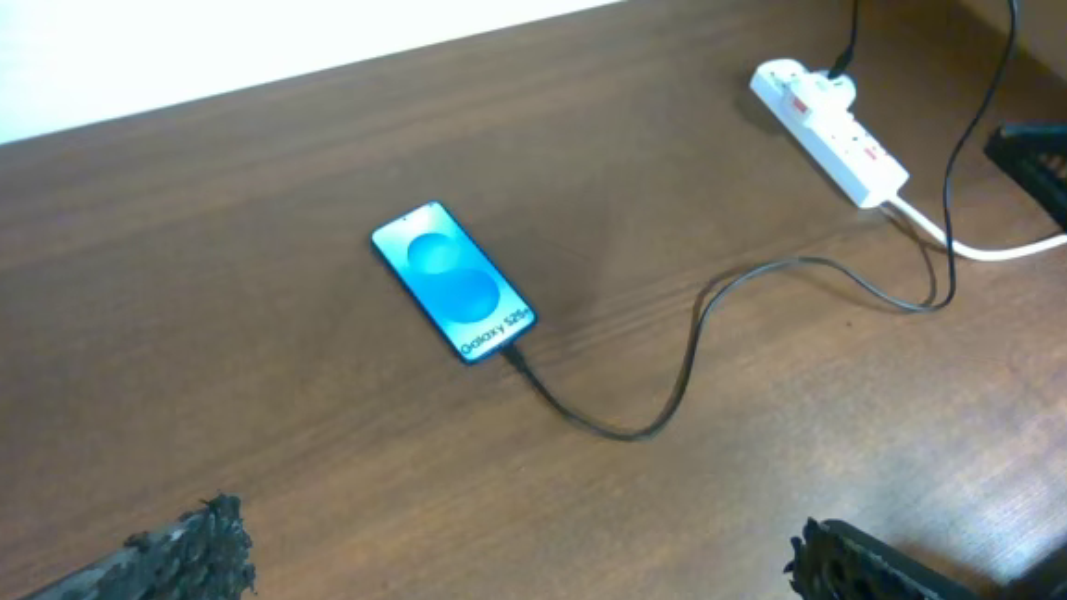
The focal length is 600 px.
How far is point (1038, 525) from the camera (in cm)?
48.4
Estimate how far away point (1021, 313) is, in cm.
58.7
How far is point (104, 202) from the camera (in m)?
0.535
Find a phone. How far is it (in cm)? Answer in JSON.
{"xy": [480, 313], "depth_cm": 51.3}
